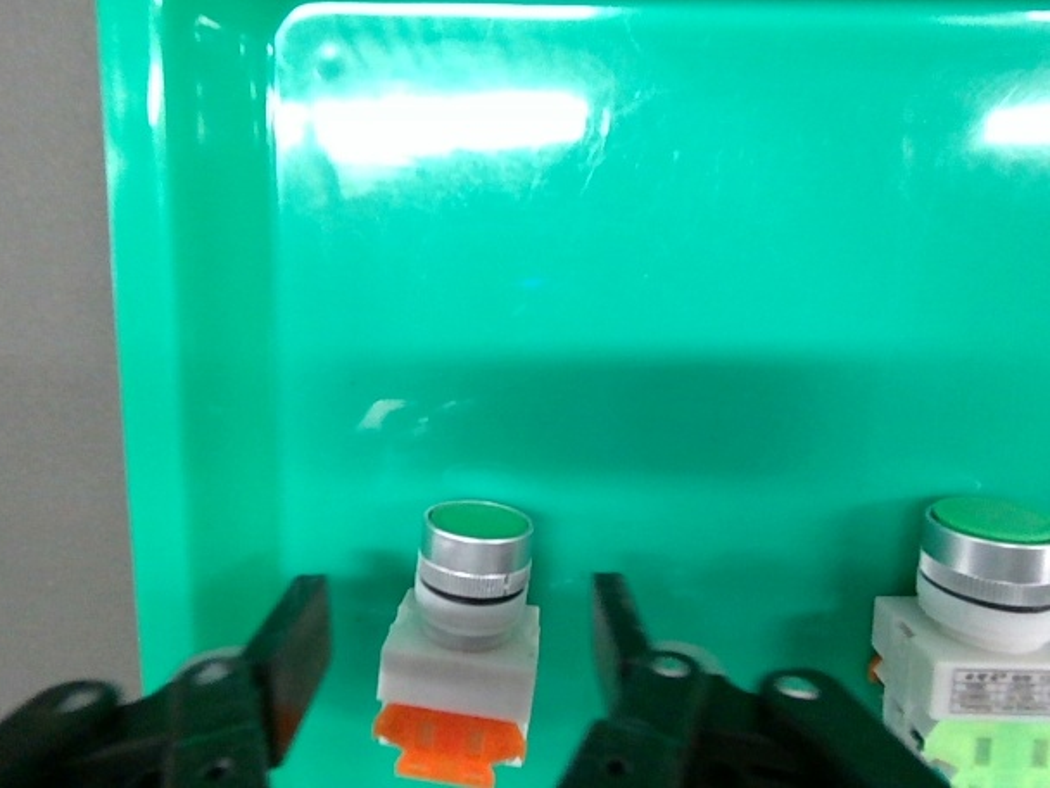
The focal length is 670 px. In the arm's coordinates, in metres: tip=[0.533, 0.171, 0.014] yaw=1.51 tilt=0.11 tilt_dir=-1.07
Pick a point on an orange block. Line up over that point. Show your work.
Orange block: pixel (463, 626)
Spot straight below the gripper: (460, 633)
Offset right in the picture ~ 0.002 m
Offset up in the picture ~ 0.006 m
Picture right, in the arm's axes = (cos(yaw), sin(yaw)) = (cos(1.51), sin(1.51)) = (0.061, 0.998)
Picture up, in the arm's axes = (-sin(yaw), cos(yaw)) = (-0.998, 0.061)
Move = offset right * picture right + offset up * picture up = 0.002 * (0.061, 0.998) + 0.006 * (-0.998, 0.061) = (-0.006, 0.002) m
New position = tip + move = (0.533, 0.171) + (-0.006, 0.002) = (0.527, 0.173) m
Length of the move = sqrt((-0.006)**2 + 0.002**2) = 0.006 m
Lined up before moving (within 0.02 m)? 0.006 < 0.02, so yes
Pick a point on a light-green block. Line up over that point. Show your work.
Light-green block: pixel (986, 754)
Spot straight below the gripper: (460, 633)
Offset right in the picture ~ 0.119 m
Offset up in the picture ~ -0.021 m
Picture right, in the arm's axes = (cos(yaw), sin(yaw)) = (cos(1.51), sin(1.51)) = (0.061, 0.998)
Picture up, in the arm's axes = (-sin(yaw), cos(yaw)) = (-0.998, 0.061)
Move = offset right * picture right + offset up * picture up = 0.119 * (0.061, 0.998) + (-0.021) * (-0.998, 0.061) = (0.028, 0.117) m
New position = tip + move = (0.533, 0.171) + (0.028, 0.117) = (0.561, 0.288) m
Length of the move = sqrt(0.028**2 + 0.117**2) = 0.120 m
Lined up before moving (within 0.02 m)? 0.120 >= 0.02, so no
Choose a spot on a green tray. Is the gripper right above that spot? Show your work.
Green tray: pixel (204, 305)
Spot straight below the gripper: (460, 633)
Offset right in the picture ~ -0.060 m
Offset up in the picture ~ 0.082 m
Picture right, in the arm's axes = (cos(yaw), sin(yaw)) = (cos(1.51), sin(1.51)) = (0.061, 0.998)
Picture up, in the arm's axes = (-sin(yaw), cos(yaw)) = (-0.998, 0.061)
Move = offset right * picture right + offset up * picture up = -0.060 * (0.061, 0.998) + 0.082 * (-0.998, 0.061) = (-0.085, -0.055) m
New position = tip + move = (0.533, 0.171) + (-0.085, -0.055) = (0.448, 0.116) m
Length of the move = sqrt((-0.085)**2 + (-0.055)**2) = 0.101 m
Lined up (within 0.02 m)? 0.101 >= 0.02, so no
